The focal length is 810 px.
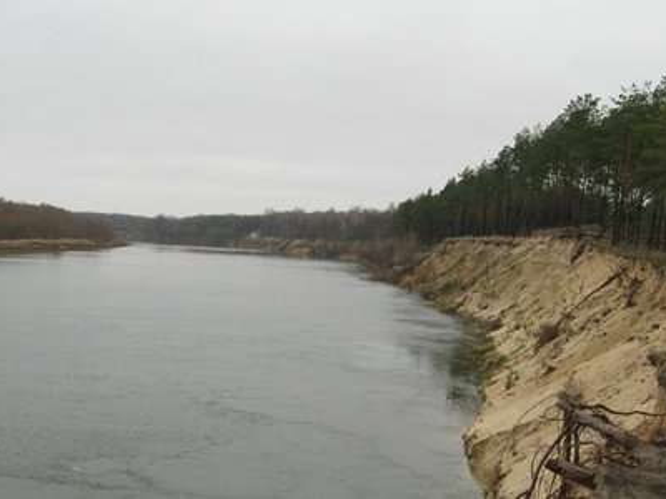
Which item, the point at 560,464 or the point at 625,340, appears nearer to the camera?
the point at 560,464

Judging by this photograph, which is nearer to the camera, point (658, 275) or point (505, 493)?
point (505, 493)

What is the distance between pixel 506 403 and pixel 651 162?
2852 centimetres

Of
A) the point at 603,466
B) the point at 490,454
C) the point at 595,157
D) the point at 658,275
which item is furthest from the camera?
the point at 595,157

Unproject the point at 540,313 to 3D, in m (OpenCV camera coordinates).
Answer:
(11.79, 3.64, 45.48)

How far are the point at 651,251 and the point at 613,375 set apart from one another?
2690 centimetres

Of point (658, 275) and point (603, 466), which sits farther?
point (658, 275)

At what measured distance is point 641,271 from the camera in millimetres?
36547

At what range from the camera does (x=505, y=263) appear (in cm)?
6848

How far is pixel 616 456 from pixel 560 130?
6234 cm

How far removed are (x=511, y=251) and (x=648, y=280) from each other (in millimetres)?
36247

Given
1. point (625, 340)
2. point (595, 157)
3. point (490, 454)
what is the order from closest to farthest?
point (490, 454) → point (625, 340) → point (595, 157)

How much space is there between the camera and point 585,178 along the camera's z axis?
72.3m

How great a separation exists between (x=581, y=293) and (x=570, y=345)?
1283 centimetres

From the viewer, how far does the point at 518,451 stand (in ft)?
61.8

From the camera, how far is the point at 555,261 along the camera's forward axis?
186ft

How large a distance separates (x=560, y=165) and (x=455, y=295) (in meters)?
15.5

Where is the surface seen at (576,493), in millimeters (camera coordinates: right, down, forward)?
(3942, 3939, 12907)

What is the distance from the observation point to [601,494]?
9.12m

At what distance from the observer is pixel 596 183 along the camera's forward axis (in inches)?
2740

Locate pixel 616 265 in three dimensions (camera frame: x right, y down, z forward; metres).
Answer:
(14.91, 0.83, 41.90)

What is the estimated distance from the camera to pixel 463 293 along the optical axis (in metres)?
70.3

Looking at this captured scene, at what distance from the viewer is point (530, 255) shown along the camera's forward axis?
6348cm
